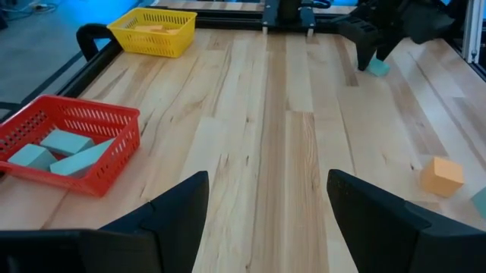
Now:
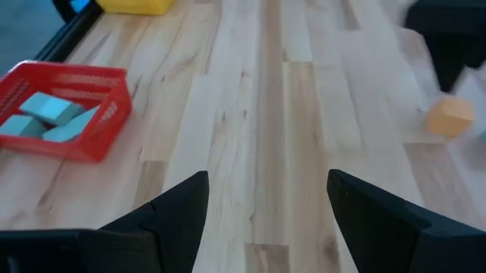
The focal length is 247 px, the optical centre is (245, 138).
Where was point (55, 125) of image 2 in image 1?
[64, 157]
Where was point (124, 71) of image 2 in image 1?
[138, 111]
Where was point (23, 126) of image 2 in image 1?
[35, 156]
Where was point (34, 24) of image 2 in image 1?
[52, 50]
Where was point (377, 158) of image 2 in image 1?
hidden
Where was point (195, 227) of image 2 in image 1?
on the gripper
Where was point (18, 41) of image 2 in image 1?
[34, 64]
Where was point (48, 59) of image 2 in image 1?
[64, 93]
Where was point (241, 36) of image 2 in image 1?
[248, 83]
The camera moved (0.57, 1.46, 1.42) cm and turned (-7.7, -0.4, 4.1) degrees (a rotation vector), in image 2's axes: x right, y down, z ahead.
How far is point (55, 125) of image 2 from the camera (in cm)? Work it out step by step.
Match in image 1: (64, 157)
Lens distortion: small
With the camera's turn undone = (64, 157) rotated by (7.7, 0.4, -4.1) degrees = (68, 136)
Shift in x = 68 - 55 = 13 px
Pixels from centre = 68 - 245 = -177 px
Depth = (focal length × move right - pixels from centre × move ahead) / shift = (247 × 0.57 - (-177) × 1.42) / 13 = (140.79 - (-251.34)) / 13 = 392.13 / 13 = 30.2 cm
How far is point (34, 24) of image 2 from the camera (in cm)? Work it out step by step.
Match in image 1: (52, 50)
Lens distortion: small
With the camera's turn undone = (52, 50) rotated by (7.7, 0.4, -4.1) degrees = (37, 26)
Shift in x = 37 - 34 = 3 px, too small to triangulate
Estimated depth ≈ 208.1 cm
